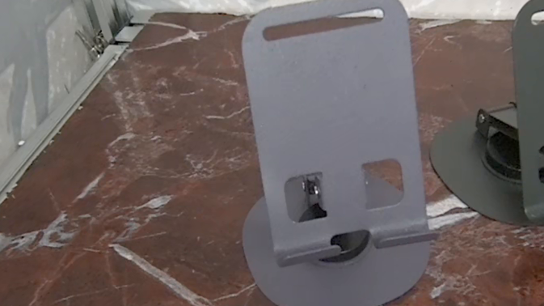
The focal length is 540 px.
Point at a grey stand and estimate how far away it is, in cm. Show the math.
Position in the image: (315, 147)
Edges: (259, 165), (418, 146)
Span in the image = √((418 − 259)² + (165 − 146)²) = 160 px
Actual span ≈ 5.8 cm
Distance = focal length × actual span / span in the image = 540 × 5.8 / 160 = 19.6 cm
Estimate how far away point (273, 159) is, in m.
0.193
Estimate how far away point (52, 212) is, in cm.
28.4
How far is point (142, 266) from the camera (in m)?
0.252
